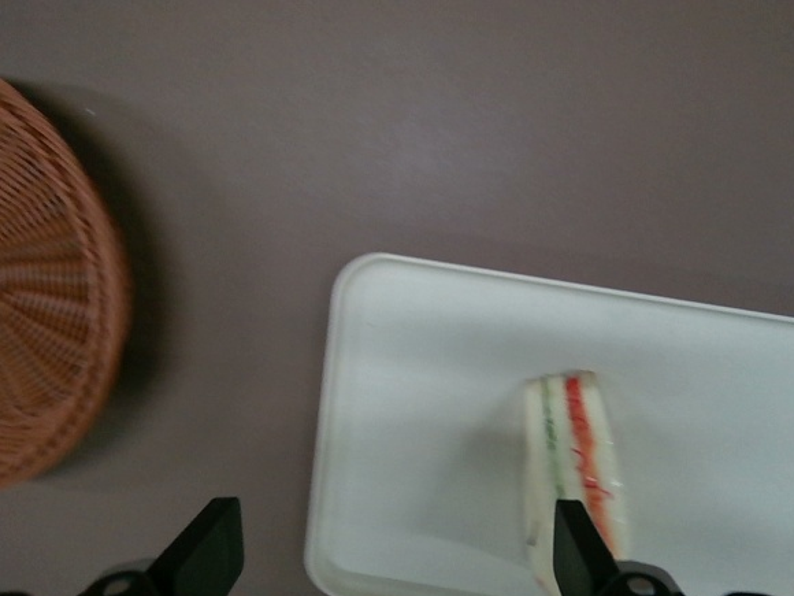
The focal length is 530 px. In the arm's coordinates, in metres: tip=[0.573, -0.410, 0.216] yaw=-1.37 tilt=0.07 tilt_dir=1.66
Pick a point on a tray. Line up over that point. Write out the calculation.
Tray: pixel (411, 396)
Where the gripper would land: (444, 362)
Error right in the picture ~ -0.024 m
Error up in the picture ~ -0.025 m
Picture right, in the arm's axes = (cos(yaw), sin(yaw)) = (cos(-1.37), sin(-1.37)) = (0.199, -0.980)
Picture up, in the arm's axes = (-sin(yaw), cos(yaw)) = (0.980, 0.199)
Move = error right * picture right + error up * picture up = -0.024 * (0.199, -0.980) + (-0.025) * (0.980, 0.199) = (-0.029, 0.019) m
New position = tip + move = (0.573, -0.410) + (-0.029, 0.019) = (0.544, -0.391) m
Distance to move = sqrt((-0.029)**2 + 0.019**2) = 0.035 m
Lined up already (within 0.02 m)? 0.035 >= 0.02, so no
